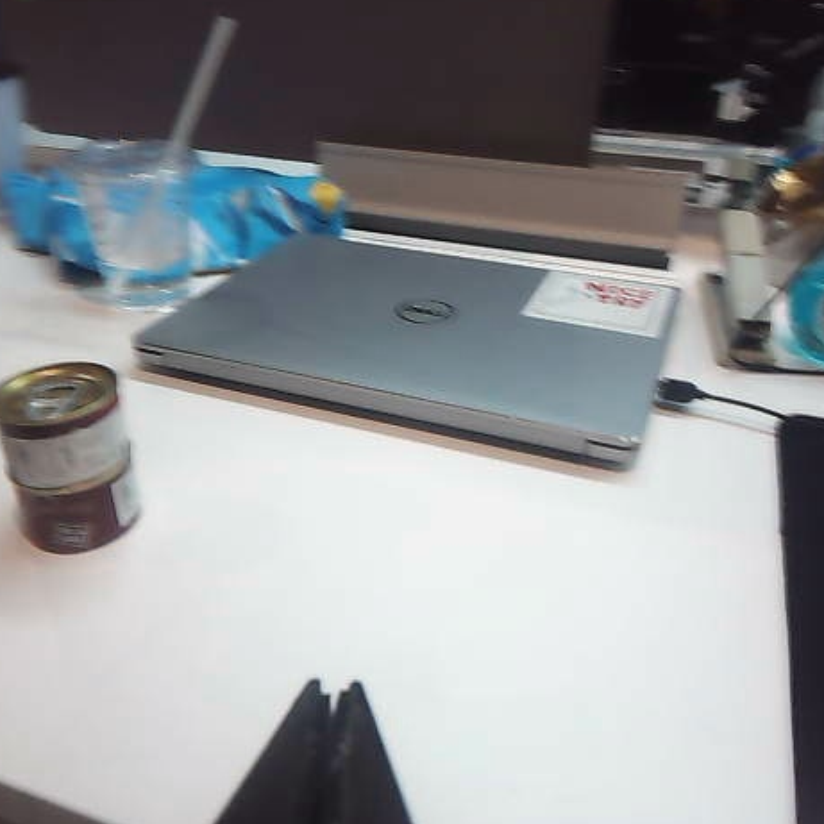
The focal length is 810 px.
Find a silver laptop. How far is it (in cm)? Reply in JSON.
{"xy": [496, 349], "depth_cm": 51.4}
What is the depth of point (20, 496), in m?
0.368
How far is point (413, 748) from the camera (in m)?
0.292
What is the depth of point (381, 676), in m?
0.318
